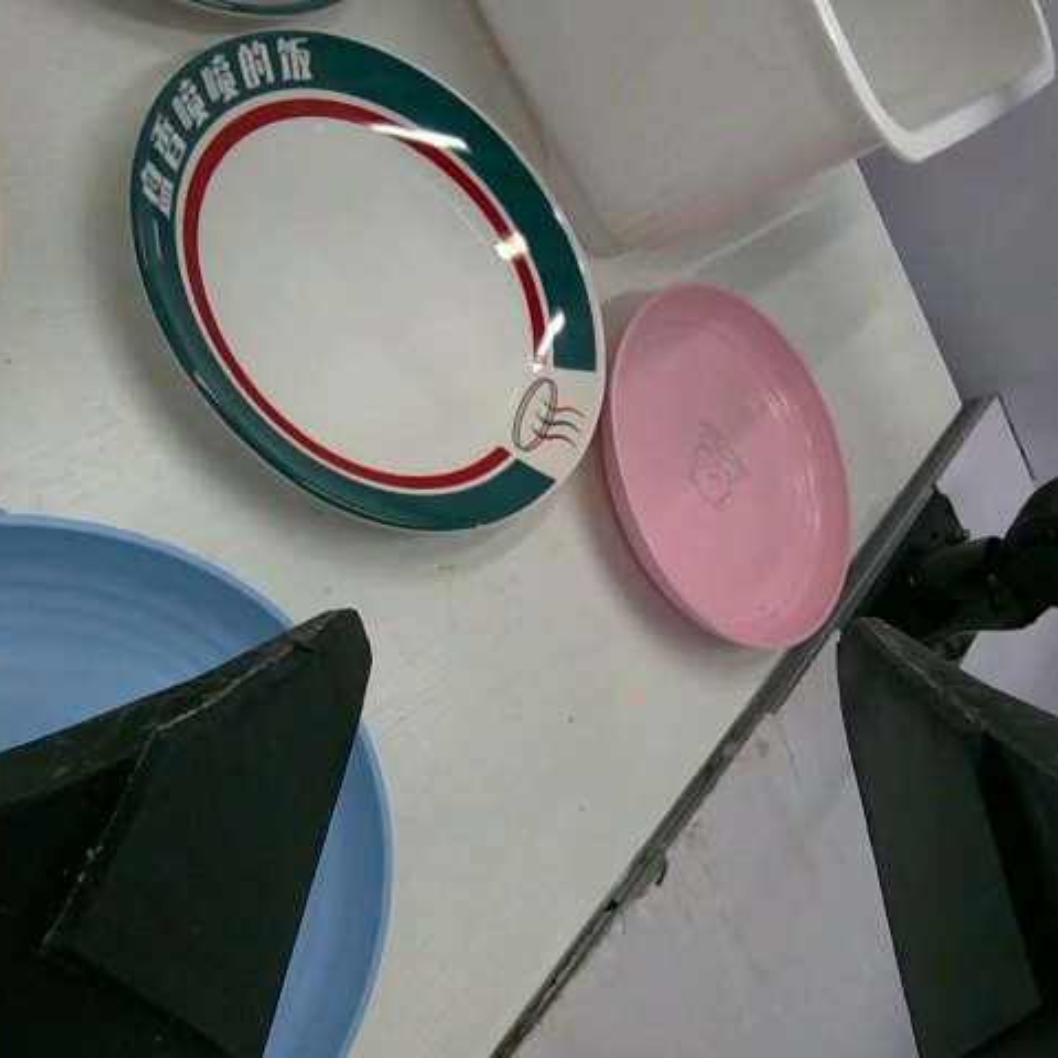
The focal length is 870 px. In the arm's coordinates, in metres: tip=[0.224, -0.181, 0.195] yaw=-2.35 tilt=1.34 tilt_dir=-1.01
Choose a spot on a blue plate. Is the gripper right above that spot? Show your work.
Blue plate: pixel (69, 618)
Spot straight below the gripper: (213, 732)
Gap right in the image ≈ -0.047 m
Gap up in the image ≈ 0.026 m
Image right, in the arm's axes = (cos(yaw), sin(yaw)) = (cos(-2.35), sin(-2.35)) = (-0.703, -0.711)
Image up, in the arm's axes = (-sin(yaw), cos(yaw)) = (0.711, -0.703)
Move = gap right * image right + gap up * image up = -0.047 * (-0.703, -0.711) + 0.026 * (0.711, -0.703) = (0.052, 0.015) m
Target = tip + move = (0.224, -0.181) + (0.052, 0.015) = (0.276, -0.166) m
Distance to move = sqrt(0.052^2 + 0.015^2) = 0.054 m
Lined up (within 0.02 m)? 0.054 >= 0.02, so no
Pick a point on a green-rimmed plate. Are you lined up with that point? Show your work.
Green-rimmed plate: pixel (364, 274)
Spot straight below the gripper: (213, 732)
Gap right in the image ≈ 0.024 m
Gap up in the image ≈ 0.178 m
Image right, in the arm's axes = (cos(yaw), sin(yaw)) = (cos(-2.35), sin(-2.35)) = (-0.703, -0.711)
Image up, in the arm's axes = (-sin(yaw), cos(yaw)) = (0.711, -0.703)
Move = gap right * image right + gap up * image up = 0.024 * (-0.703, -0.711) + 0.178 * (0.711, -0.703) = (0.110, -0.142) m
Target = tip + move = (0.224, -0.181) + (0.110, -0.142) = (0.334, -0.323) m
Distance to move = sqrt(0.110^2 + (-0.142)^2) = 0.180 m
Lined up (within 0.02 m)? 0.180 >= 0.02, so no
